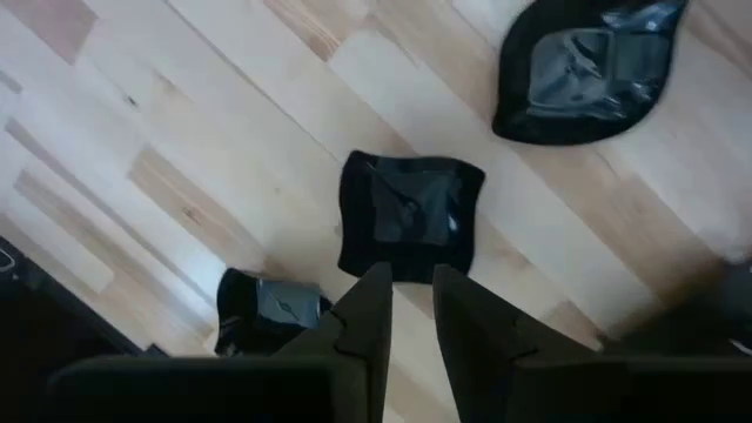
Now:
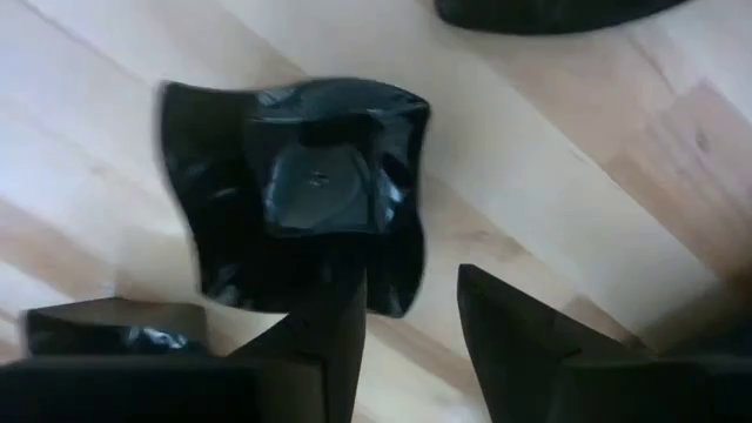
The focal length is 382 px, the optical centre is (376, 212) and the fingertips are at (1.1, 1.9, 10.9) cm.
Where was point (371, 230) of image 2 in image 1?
[439, 243]
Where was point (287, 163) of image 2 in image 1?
[393, 198]
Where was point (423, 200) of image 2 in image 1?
[476, 227]
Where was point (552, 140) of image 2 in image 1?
[552, 200]
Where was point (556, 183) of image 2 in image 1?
[553, 225]
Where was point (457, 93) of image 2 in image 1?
[500, 169]
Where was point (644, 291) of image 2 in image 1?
[606, 300]
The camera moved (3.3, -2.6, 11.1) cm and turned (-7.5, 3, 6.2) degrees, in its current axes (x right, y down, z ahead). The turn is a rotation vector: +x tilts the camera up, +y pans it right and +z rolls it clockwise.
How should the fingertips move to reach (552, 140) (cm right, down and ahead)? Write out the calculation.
Match in image 1: (552, 200)
Lens distortion: small
Without the rotation = (552, 200) rotated by (7.5, -3, -6.2) degrees = (526, 132)
Disparity in x = 526 - 552 = -26 px
Pixels from centre = 526 - 376 = 150 px
Depth = (focal length × move right - pixels from centre × move ahead) / disparity = (382 × 3.3 - 150 × 11.1) / (-26) = (1260.6 - 1665) / (-26) = -404.4 / (-26) = 15.6 cm
Right of the camera = (x - centre x) × depth / focal length = (552 - 376) × 15.6 / 382 = 7.2 cm
Down from the camera = (y - centre y) × depth / focal length = (140 - 212) × 15.6 / 382 = -2.9 cm
Offset = (right, down, depth) - fingertips = (7.2, -2.9, 15.6) - (1.1, 1.9, 10.9) = (6.1, -4.8, 4.7) cm
If I closed now, would that point be between the fingertips? no
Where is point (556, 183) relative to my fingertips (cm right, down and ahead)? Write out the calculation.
Match in image 1: (553, 225)
Lens distortion: small
Without the rotation = (553, 225) rotated by (7.5, -3, -6.2) degrees = (528, 157)
Disparity in x = 528 - 556 = -28 px
Pixels from centre = 528 - 376 = 152 px
Depth = (focal length × move right - pixels from centre × move ahead) / disparity = (382 × 3.3 - 152 × 11.1) / (-28) = (1260.6 - 1687.2) / (-28) = -426.6 / (-28) = 15.2 cm
Right of the camera = (x - centre x) × depth / focal length = (556 - 376) × 15.2 / 382 = 7.2 cm
Down from the camera = (y - centre y) × depth / focal length = (183 - 212) × 15.2 / 382 = -1.2 cm
Offset = (right, down, depth) - fingertips = (7.2, -1.2, 15.2) - (1.1, 1.9, 10.9) = (6.1, -3.1, 4.3) cm
If I closed now, would that point be between the fingertips? no
